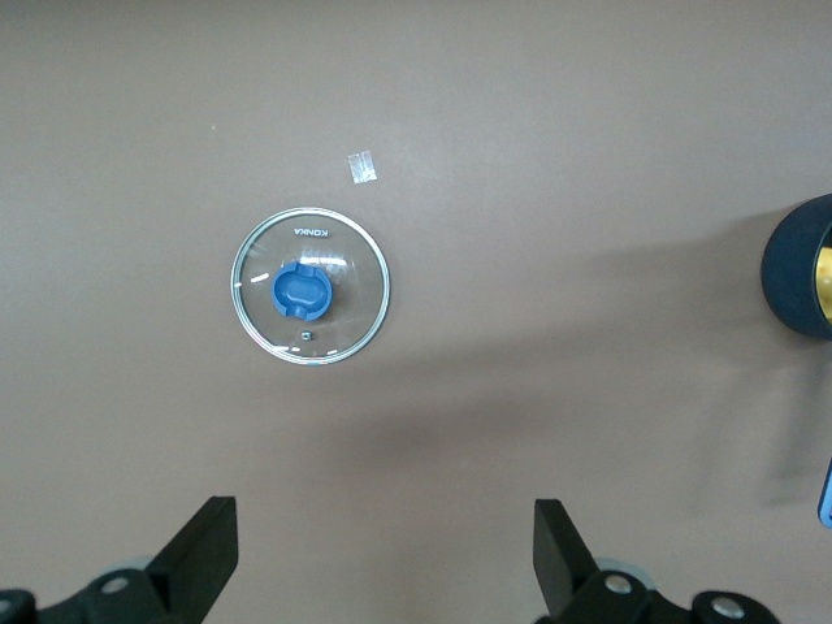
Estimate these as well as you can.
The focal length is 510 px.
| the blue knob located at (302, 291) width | 60 mm. |
